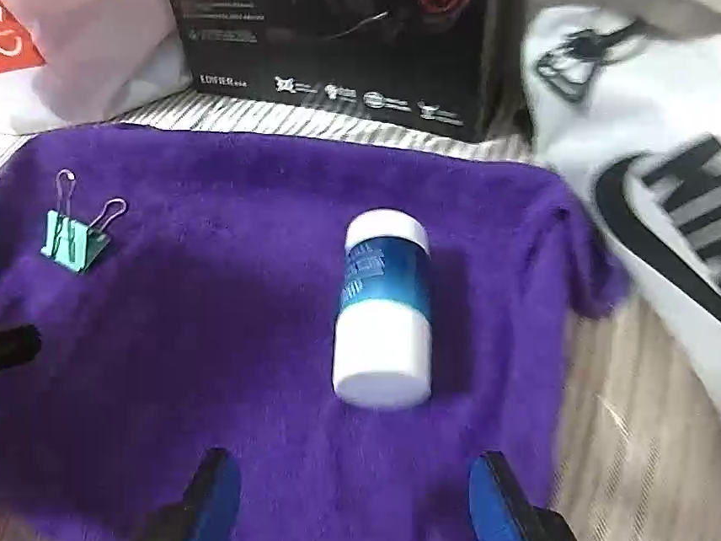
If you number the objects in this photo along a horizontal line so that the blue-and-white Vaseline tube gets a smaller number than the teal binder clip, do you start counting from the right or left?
Right.
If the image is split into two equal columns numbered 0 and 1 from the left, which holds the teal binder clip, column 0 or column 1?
Column 0.
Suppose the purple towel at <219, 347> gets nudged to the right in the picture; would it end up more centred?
Yes.
